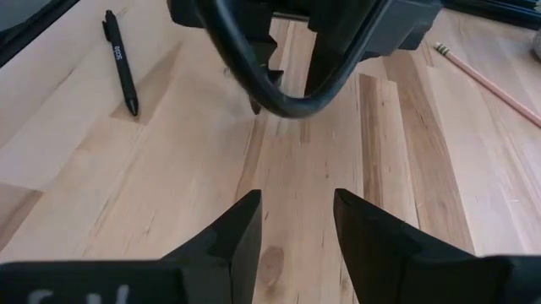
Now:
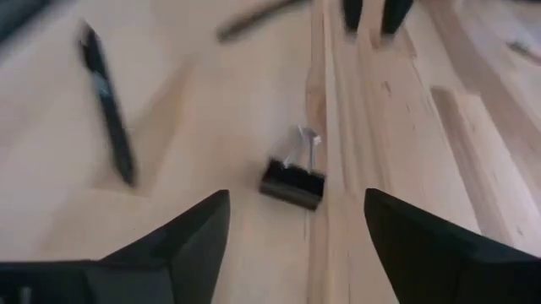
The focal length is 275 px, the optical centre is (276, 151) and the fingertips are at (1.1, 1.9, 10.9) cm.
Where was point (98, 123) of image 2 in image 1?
[114, 78]
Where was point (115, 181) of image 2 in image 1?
[125, 114]
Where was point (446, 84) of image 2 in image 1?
[373, 74]
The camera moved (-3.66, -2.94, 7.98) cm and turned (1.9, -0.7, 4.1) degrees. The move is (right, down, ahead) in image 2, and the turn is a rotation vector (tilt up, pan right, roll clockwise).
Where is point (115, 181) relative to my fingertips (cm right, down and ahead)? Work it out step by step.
Match in image 1: (125, 114)
Lens distortion: small
Corrected for the turn = (125, 114) rotated by (-1.9, 0.7, -4.1) degrees = (128, 134)
Disparity in y = 134 − 181 = -47 px
Pixels from centre = 134 − 151 = -17 px
Depth = (focal length × move down − pixels from centre × move ahead) / disparity = (275 × (-2.94) − (-17) × 7.98) / (-47) = (-808.5 − (-135.66)) / (-47) = -672.84 / (-47) = 14.3 cm
Right of the camera = (x − centre x) × depth / focal length = (115 − 276) × 14.3 / 275 = -8.4 cm
Down from the camera = (y − centre y) × depth / focal length = (181 − 151) × 14.3 / 275 = 1.6 cm
From the fingertips = (right, down, depth) − fingertips = (-8.4, 1.6, 14.3) − (1.1, 1.9, 10.9) = (-9.5, -0.3, 3.4) cm
Would the fingertips close on that exact spot? no
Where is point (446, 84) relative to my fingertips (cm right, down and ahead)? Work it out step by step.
Match in image 1: (373, 74)
Lens distortion: small
Corrected for the turn = (373, 74) rotated by (-1.9, 0.7, -4.1) degrees = (370, 77)
Disparity in x = 370 − 446 = -76 px
Pixels from centre = 370 − 276 = 94 px
Depth = (focal length × move right − pixels from centre × move ahead) / disparity = (275 × (-3.66) − 94 × 7.98) / (-76) = (-1006.5 − 750.12) / (-76) = -1756.62 / (-76) = 23.1 cm
Right of the camera ≈ 14.5 cm
Down from the camera ≈ -5.7 cm
From the fingertips = (right, down, depth) − fingertips = (14.5, -5.7, 23.1) − (1.1, 1.9, 10.9) = (13.4, -7.6, 12.2) cm
Would the fingertips close on that exact spot? no
